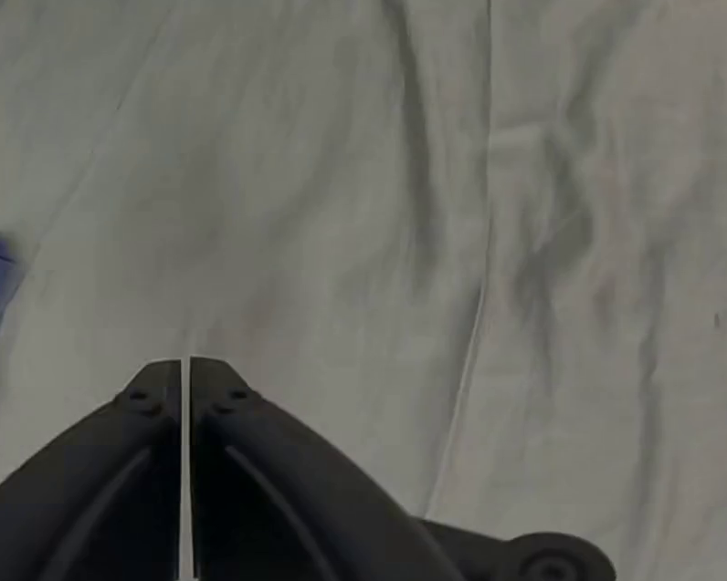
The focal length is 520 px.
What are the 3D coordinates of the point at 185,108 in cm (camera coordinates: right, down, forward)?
(-10.0, -10.4, 27.1)

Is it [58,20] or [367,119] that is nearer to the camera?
[367,119]

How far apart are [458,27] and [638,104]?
0.119 m

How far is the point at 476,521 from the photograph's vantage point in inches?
8.23

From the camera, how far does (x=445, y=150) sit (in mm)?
261

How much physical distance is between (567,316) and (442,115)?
4.74 inches

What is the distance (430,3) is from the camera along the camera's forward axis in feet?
0.974

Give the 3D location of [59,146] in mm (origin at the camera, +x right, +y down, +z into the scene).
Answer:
(-179, -82, 262)

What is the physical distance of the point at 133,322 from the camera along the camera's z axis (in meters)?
0.230

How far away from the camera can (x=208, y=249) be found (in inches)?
9.58

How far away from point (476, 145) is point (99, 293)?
8.09 inches

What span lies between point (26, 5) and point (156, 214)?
257 millimetres

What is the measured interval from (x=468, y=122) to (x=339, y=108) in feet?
0.232

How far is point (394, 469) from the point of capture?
21.5cm

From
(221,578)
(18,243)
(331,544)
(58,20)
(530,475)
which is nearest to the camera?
(331,544)

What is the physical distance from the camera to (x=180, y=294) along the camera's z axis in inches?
9.29

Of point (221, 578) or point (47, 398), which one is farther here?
point (47, 398)

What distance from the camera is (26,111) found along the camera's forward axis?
271mm

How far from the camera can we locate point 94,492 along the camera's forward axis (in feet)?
0.215

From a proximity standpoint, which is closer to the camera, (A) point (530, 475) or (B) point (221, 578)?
(B) point (221, 578)

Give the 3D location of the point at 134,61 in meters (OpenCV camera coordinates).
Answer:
(-0.142, -0.145, 0.283)

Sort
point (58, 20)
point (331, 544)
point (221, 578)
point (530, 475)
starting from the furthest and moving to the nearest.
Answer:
point (58, 20) → point (530, 475) → point (221, 578) → point (331, 544)
